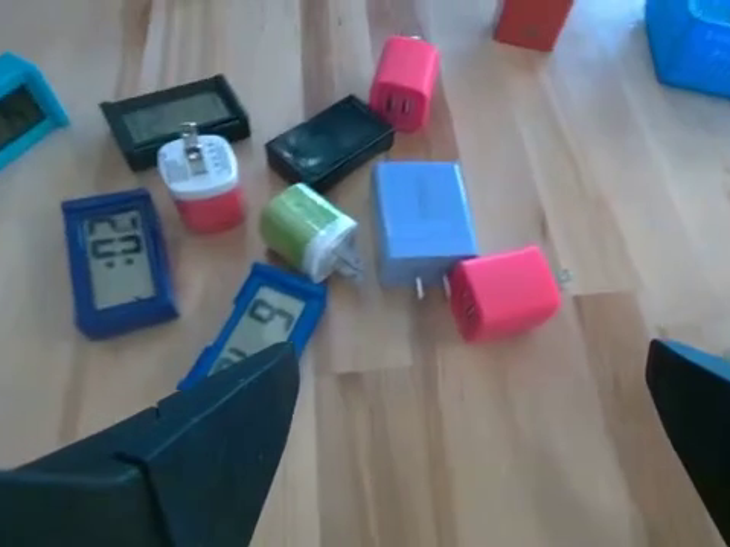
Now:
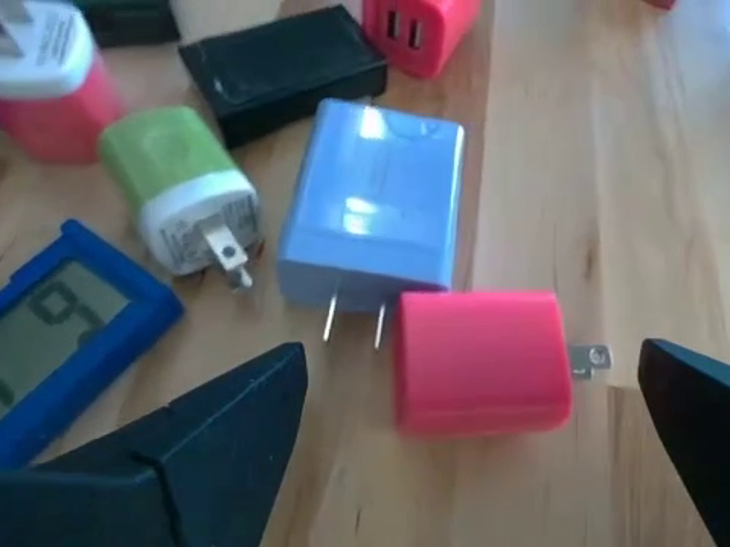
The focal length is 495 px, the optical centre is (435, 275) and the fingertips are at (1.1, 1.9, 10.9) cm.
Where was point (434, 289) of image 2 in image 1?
[472, 257]
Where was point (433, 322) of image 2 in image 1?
[481, 275]
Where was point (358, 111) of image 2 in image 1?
[398, 166]
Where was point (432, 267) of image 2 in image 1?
[466, 245]
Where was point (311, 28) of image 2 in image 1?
[344, 115]
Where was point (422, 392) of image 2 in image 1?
[488, 310]
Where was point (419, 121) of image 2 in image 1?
[431, 164]
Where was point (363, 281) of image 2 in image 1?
[430, 262]
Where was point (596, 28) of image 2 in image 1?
[507, 73]
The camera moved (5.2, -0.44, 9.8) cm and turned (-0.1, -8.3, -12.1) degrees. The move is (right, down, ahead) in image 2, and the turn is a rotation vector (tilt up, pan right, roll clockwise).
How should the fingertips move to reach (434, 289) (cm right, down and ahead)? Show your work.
In image 1: (472, 257)
Lens distortion: small
With the camera's turn undone = (472, 257) rotated by (0.1, 8.3, 12.1) degrees = (548, 272)
Disparity in x = 548 − 434 = 114 px
Pixels from centre = 548 − 435 = 113 px
Depth = (focal length × move right − pixels from centre × move ahead) ÷ disparity = (495 × 5.2 − 113 × 9.8) ÷ 114 = (2574 − 1107.4) ÷ 114 = 1466.6 ÷ 114 = 12.9 cm
Right of the camera = (x − centre x) × depth ÷ focal length = (434 − 435) × 12.9 ÷ 495 = 0.0 cm
Down from the camera = (y − centre y) × depth ÷ focal length = (289 − 275) × 12.9 ÷ 495 = 0.4 cm
Offset = (right, down, depth) − fingertips = (0.0, 0.4, 12.9) − (1.1, 1.9, 10.9) = (-1.1, -1.5, 2.0) cm
Between the fingers? no
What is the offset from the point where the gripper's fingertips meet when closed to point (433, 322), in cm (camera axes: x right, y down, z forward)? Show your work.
In image 1: (481, 275)
Lens distortion: small
With the camera's turn undone = (481, 275) rotated by (0.1, 8.3, 12.1) degrees = (553, 292)
Disparity in x = 553 − 433 = 120 px
Pixels from centre = 553 − 435 = 118 px
Depth = (focal length × move right − pixels from centre × move ahead) ÷ disparity = (495 × 5.2 − 118 × 9.8) ÷ 120 = (2574 − 1156.4) ÷ 120 = 1417.6 ÷ 120 = 11.8 cm
Right of the camera = (x − centre x) × depth ÷ focal length = (433 − 435) × 11.8 ÷ 495 = 0.0 cm
Down from the camera = (y − centre y) × depth ÷ focal length = (322 − 275) × 11.8 ÷ 495 = 1.1 cm
Offset = (right, down, depth) − fingertips = (0.0, 1.1, 11.8) − (1.1, 1.9, 10.9) = (-1.1, -0.8, 0.9) cm
Between the fingers? maybe
